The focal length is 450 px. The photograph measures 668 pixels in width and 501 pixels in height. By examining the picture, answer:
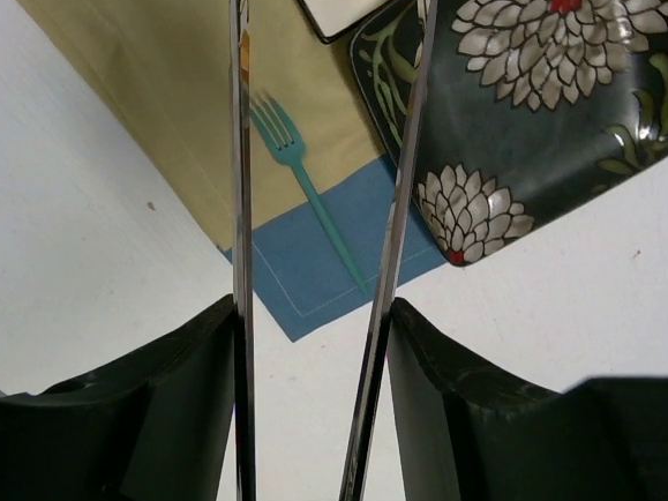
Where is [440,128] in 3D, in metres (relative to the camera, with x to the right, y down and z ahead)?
(0.071, -0.081, 0.303)

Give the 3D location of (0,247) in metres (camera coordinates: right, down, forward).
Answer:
(-0.229, -0.002, 0.306)

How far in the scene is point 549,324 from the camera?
0.433 m

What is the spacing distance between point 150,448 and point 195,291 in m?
0.287

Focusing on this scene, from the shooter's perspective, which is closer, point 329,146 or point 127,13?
point 127,13

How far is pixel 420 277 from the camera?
0.378 metres

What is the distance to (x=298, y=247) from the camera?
1.121 feet

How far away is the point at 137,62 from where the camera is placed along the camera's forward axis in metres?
0.260

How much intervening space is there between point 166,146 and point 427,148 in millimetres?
171

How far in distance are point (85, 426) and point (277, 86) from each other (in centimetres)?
25.4

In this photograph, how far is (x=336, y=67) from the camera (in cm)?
27.7

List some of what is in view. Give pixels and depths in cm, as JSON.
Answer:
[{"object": "white plate", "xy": [334, 4], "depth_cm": 24.6}]

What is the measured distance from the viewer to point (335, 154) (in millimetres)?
307

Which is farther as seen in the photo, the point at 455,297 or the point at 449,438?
the point at 455,297

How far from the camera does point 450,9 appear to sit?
265mm

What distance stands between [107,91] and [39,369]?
240 millimetres

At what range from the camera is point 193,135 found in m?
0.286

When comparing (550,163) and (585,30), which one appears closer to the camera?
(585,30)
